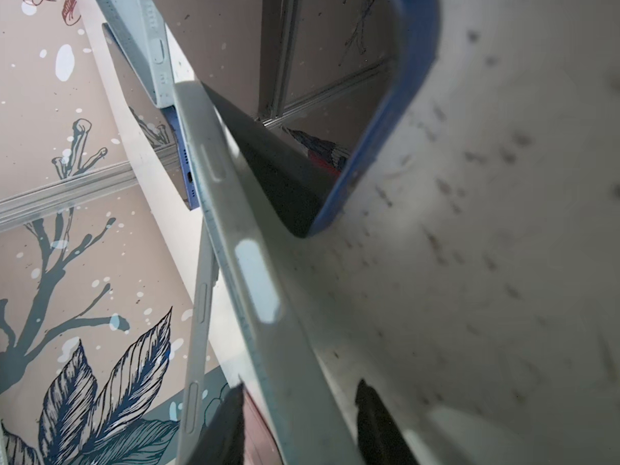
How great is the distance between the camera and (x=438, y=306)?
7.1 cm

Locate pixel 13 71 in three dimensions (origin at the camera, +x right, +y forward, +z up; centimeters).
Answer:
(-47.0, 51.4, 23.7)

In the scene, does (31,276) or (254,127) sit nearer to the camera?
(254,127)

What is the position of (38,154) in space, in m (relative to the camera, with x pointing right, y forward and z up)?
(-0.528, 0.644, 0.142)

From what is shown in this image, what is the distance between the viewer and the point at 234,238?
0.09 m

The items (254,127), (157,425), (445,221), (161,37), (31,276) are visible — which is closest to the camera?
(445,221)

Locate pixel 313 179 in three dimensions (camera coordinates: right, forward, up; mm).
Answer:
(1, 83, 12)

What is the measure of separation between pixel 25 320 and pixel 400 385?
0.78 metres

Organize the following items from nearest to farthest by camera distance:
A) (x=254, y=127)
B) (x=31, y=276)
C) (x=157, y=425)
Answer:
(x=254, y=127), (x=157, y=425), (x=31, y=276)

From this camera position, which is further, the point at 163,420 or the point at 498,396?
the point at 163,420

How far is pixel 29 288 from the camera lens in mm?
657

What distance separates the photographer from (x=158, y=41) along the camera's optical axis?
16.7 centimetres

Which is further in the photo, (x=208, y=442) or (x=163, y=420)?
(x=163, y=420)

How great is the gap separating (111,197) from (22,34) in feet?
1.15

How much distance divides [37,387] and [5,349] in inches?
3.54

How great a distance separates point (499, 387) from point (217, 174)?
8.2 cm

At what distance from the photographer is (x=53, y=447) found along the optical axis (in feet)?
1.86

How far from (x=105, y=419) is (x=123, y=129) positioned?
0.47 metres

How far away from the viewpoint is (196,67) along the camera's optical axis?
0.12 metres

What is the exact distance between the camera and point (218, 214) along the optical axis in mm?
92

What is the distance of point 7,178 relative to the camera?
647 mm

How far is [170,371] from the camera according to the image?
65.1 cm
